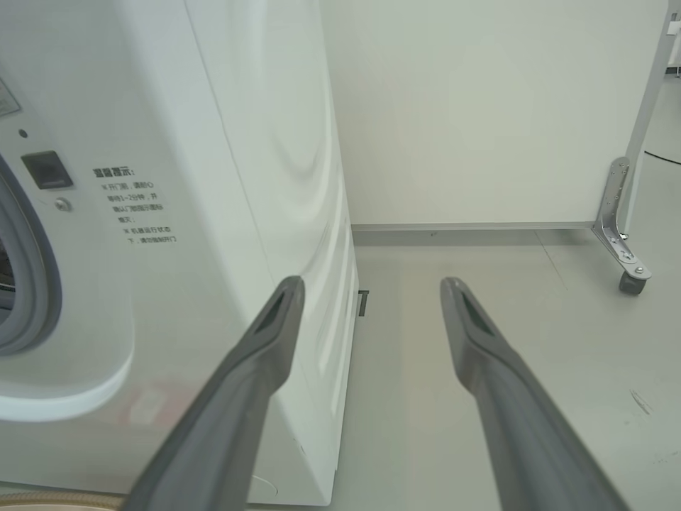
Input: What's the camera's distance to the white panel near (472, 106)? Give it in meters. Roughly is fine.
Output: 0.66 m
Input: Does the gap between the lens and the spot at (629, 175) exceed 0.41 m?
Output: Yes
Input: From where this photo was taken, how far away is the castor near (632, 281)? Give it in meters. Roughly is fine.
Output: 0.64 m
